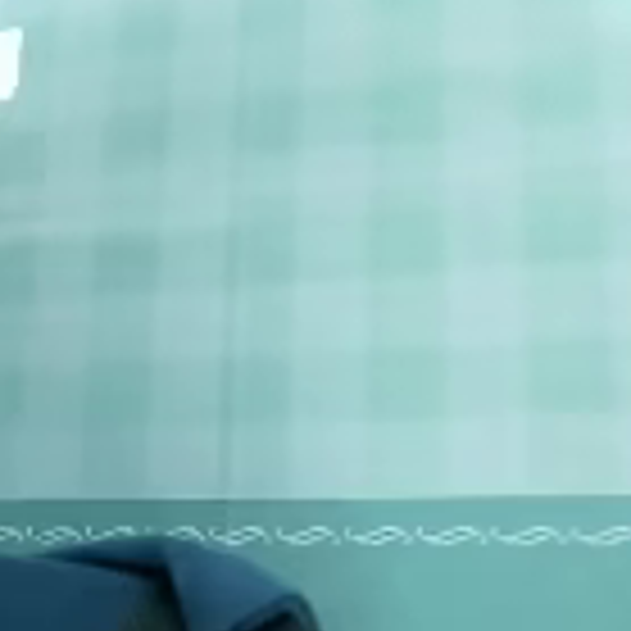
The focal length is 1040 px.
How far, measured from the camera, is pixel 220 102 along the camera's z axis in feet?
2.02

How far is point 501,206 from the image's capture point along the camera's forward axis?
55.9 cm

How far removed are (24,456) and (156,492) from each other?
0.08 metres

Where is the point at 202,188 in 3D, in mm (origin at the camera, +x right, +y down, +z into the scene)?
(-65, -73, 599)

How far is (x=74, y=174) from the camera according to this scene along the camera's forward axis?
0.62m

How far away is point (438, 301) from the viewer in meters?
0.55

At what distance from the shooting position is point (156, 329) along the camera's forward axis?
1.884ft

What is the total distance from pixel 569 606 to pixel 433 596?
60 mm

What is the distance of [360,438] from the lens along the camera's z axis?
529mm

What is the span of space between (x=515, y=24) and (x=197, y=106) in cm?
18.1

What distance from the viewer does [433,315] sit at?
0.55 m

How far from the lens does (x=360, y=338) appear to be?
21.59 inches

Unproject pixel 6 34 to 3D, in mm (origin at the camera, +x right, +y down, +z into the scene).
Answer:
(-198, -181, 666)

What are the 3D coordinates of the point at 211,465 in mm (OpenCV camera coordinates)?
(-54, 79, 540)

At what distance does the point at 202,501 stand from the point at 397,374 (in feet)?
0.39

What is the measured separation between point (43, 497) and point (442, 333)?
232 mm

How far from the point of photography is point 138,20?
65.0 centimetres

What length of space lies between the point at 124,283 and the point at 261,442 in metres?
0.13
